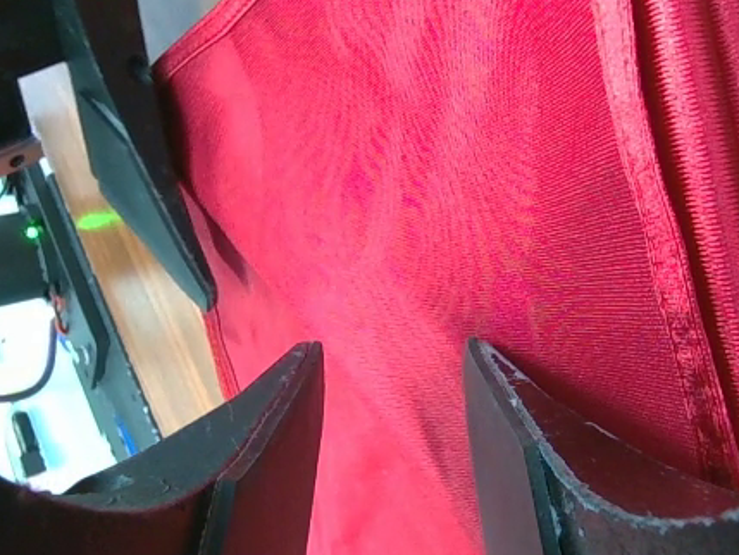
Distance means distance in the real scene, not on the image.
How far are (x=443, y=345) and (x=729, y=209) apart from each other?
0.257ft

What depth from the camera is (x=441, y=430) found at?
0.167 metres

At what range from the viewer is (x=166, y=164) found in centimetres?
22.2

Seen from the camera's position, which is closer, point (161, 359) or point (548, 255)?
point (548, 255)

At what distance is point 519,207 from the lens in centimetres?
12.7

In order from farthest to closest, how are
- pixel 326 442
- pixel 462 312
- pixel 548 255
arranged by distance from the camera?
1. pixel 326 442
2. pixel 462 312
3. pixel 548 255

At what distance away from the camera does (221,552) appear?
6.6 centimetres

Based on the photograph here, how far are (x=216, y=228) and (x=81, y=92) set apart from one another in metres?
0.062

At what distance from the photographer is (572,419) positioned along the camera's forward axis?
0.096 meters

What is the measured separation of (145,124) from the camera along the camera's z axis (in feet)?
0.710

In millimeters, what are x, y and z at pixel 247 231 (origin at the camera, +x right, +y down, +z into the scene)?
(-41, -15, 228)

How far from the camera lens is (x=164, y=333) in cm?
34.6

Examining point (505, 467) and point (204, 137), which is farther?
point (204, 137)

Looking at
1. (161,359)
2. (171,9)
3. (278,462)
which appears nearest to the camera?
(278,462)

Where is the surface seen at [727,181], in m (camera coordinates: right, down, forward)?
(0.049, -0.013, 0.090)

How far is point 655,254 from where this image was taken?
102mm

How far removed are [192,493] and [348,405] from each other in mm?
136

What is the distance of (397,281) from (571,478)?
0.096 meters

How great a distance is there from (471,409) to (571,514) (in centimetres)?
7.5

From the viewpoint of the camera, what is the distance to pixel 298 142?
187 mm

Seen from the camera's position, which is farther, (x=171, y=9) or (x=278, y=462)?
(x=171, y=9)

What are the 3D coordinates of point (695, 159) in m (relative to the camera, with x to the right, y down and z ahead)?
(0.046, -0.017, 0.092)

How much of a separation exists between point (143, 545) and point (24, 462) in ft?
3.011
